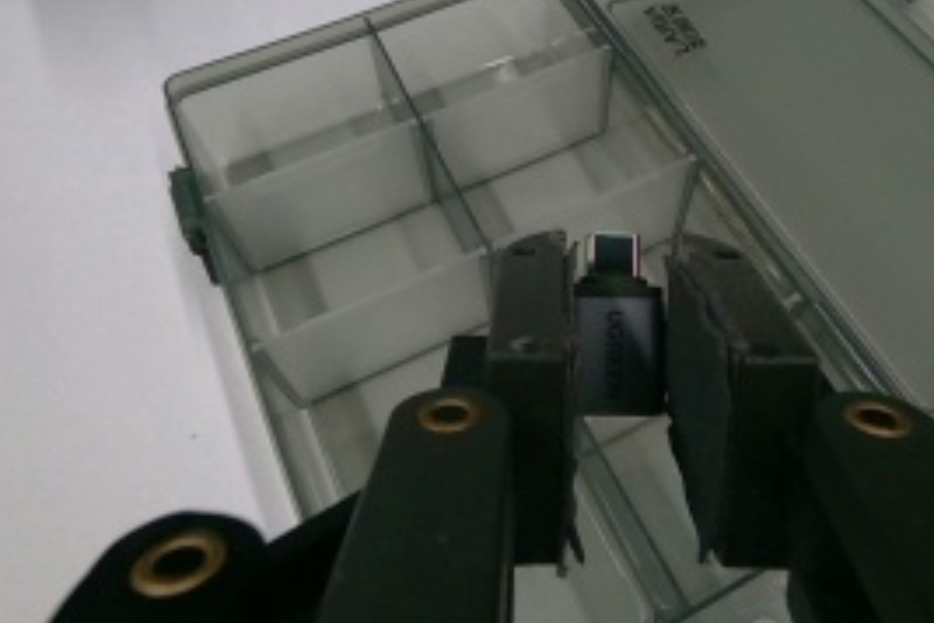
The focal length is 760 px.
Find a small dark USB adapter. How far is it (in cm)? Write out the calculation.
Position in the image: (617, 299)
Edge pixels: (619, 236), (619, 414)
Apparent size = 414 − 236 = 178 px
True size ≈ 2.2 cm
Distance from the camera = focal length × true size / apparent size = 760 × 2.2 / 178 = 9.4 cm
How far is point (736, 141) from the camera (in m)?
0.261
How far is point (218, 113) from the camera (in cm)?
24.0
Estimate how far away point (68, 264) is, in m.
0.244
